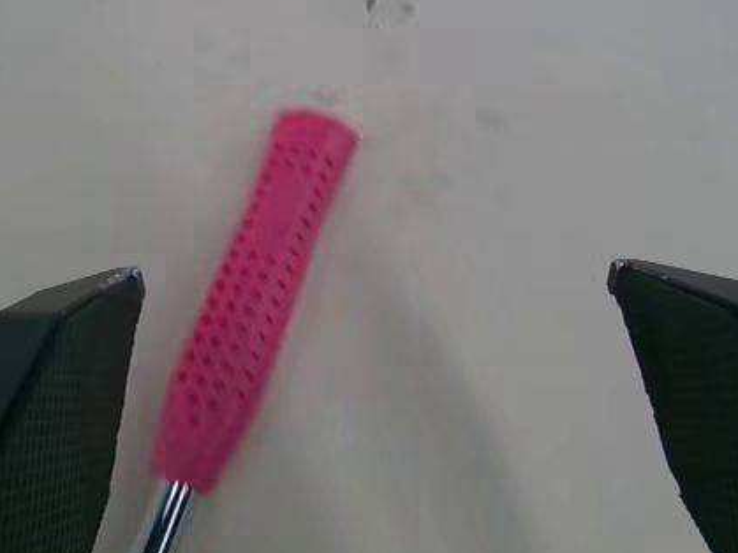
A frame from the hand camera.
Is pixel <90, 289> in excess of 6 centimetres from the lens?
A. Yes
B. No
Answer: A
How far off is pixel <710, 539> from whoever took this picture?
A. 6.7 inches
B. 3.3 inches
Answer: B
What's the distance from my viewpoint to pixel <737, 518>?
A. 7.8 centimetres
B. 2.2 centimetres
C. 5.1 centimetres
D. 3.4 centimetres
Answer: A
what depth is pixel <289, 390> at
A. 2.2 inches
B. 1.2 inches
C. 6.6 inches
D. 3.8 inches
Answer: C
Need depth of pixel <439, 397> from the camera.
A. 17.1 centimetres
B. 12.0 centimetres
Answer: A
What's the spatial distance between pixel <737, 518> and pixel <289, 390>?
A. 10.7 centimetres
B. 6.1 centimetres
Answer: A
